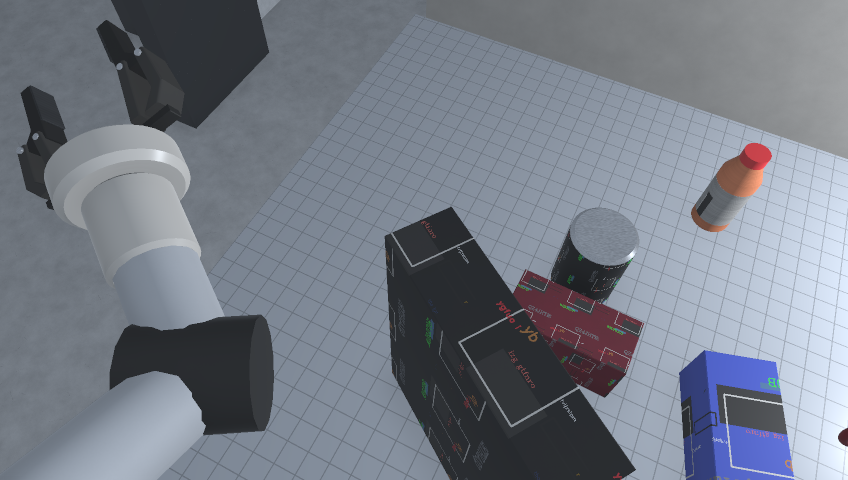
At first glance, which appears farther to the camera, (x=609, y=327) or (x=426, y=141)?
(x=426, y=141)

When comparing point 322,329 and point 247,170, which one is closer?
point 322,329

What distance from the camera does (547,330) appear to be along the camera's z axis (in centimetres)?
60.9

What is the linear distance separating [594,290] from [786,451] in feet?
0.763

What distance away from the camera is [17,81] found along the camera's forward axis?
214.9cm

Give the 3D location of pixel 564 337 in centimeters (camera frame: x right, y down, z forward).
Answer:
(14.4, 10.0, 60.6)

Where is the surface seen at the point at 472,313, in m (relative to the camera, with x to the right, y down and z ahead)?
(0.032, 0.049, 0.391)

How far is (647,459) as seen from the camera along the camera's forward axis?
0.615 m

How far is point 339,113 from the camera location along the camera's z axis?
0.869m

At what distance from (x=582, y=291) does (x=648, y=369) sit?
0.376 feet

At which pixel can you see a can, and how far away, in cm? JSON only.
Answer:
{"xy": [596, 253], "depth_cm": 62.0}

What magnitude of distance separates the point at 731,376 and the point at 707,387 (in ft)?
0.096

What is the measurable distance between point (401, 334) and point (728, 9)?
2.223 ft

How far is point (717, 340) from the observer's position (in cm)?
69.0

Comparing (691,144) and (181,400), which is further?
(691,144)

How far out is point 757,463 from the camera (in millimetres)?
550

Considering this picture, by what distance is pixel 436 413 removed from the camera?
51.9 cm

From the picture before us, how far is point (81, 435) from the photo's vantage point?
0.256m
